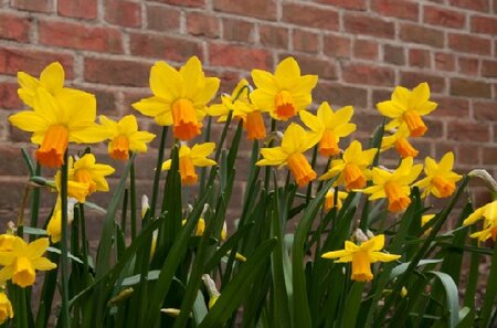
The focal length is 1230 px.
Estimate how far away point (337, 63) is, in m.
3.092
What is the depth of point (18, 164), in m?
2.460
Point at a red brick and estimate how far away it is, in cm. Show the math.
Pixel: (80, 36)
Edges: (39, 31), (122, 42)
Size in the image = √((122 - 39)² + (42 - 31)²) = 84 px
Physical size ≈ 17.4 cm
Distance = focal length · physical size / size in the image = 1230 · 17.4 / 84 = 254.8 cm
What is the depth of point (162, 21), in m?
2.706
